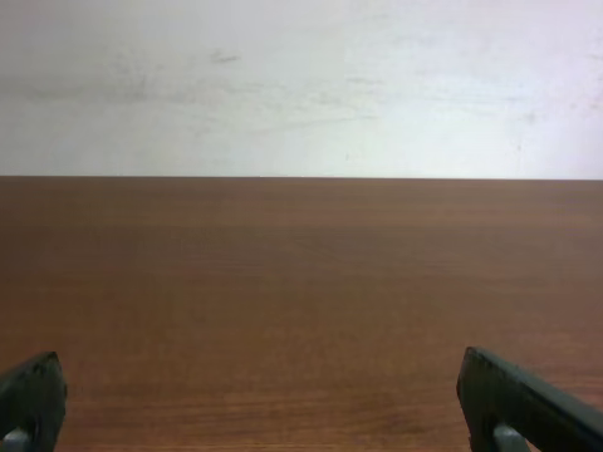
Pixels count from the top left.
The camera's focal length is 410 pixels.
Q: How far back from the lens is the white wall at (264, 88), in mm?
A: roughly 569 millimeters
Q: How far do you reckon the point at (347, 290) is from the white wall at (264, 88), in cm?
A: roughly 31.9 centimeters
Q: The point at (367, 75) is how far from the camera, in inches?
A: roughly 22.7 inches
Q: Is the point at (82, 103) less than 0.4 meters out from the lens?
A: no
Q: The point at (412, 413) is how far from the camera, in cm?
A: roughly 28.8 centimeters
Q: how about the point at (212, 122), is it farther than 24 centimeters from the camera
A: yes
